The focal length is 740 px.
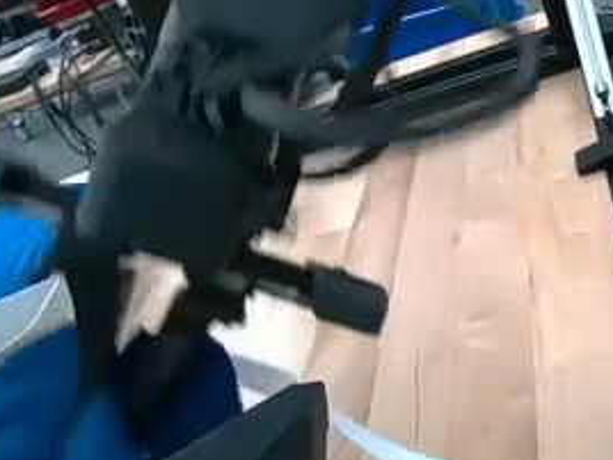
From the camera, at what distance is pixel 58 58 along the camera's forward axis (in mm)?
2418

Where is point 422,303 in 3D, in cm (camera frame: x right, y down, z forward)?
(7.3, 4.6, 46.2)

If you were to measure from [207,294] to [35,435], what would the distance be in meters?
0.078

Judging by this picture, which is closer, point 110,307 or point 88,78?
point 110,307

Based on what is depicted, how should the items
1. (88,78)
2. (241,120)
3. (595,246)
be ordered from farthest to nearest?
(88,78), (595,246), (241,120)

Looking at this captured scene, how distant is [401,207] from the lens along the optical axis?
583mm

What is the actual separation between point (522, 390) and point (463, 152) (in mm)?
295

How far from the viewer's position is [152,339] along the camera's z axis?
1.000 ft

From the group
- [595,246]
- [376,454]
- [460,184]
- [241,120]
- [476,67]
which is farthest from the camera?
[476,67]

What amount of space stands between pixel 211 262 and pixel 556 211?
0.290 metres

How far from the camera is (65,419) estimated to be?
28.9 centimetres

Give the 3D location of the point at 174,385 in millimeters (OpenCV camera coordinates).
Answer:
(-50, 62, 304)

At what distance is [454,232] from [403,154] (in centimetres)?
16.3

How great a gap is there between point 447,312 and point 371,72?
335 millimetres

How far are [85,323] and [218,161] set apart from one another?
8.4 centimetres

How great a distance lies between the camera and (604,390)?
329 millimetres

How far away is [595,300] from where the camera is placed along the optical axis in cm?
38.4

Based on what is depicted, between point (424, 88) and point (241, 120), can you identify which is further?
point (424, 88)

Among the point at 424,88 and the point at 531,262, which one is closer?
the point at 531,262

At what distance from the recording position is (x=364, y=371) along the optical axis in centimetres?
43.1

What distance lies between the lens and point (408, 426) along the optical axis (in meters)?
0.374

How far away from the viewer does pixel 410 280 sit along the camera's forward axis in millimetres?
488

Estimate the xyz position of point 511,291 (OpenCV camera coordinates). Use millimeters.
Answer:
(122, 36, 427)
